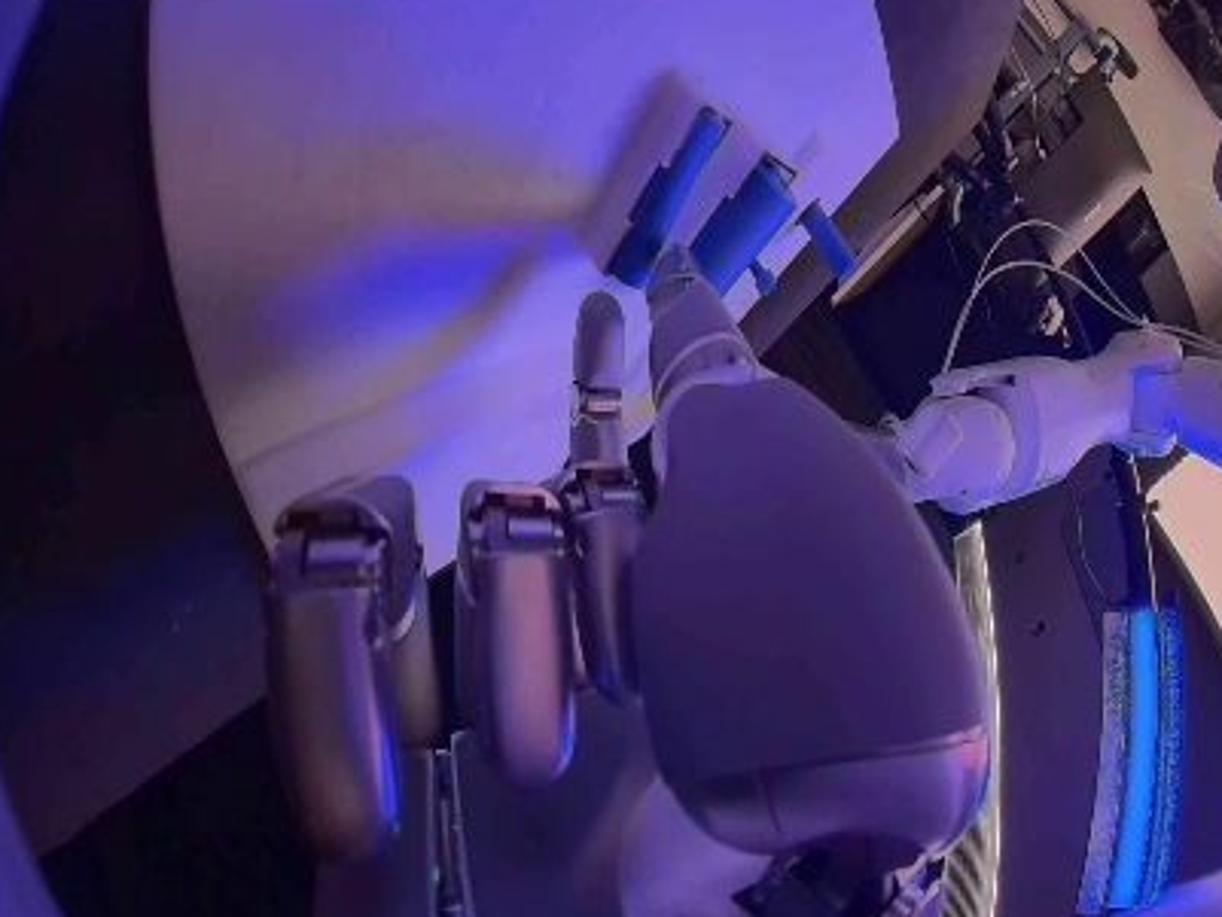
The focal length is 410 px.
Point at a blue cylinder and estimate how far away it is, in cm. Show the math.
Pixel: (732, 236)
Endpoints: (723, 205), (767, 243)
Apparent span = √((767 - 723)² + (243 - 205)²) = 58 px
Physical span ≈ 1.9 cm
Depth = focal length × physical span / apparent span = 410 × 1.9 / 58 = 13.4 cm
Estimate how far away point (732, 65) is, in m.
0.10
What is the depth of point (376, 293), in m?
0.08
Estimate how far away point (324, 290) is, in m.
0.07
